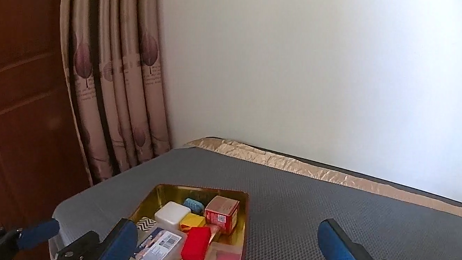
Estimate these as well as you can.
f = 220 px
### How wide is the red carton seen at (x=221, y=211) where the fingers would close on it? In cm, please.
5.6 cm

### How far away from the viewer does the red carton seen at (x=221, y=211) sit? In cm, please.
34.8 cm

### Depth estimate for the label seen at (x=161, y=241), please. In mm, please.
290 mm

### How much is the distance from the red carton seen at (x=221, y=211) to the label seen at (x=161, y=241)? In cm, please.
11.0 cm

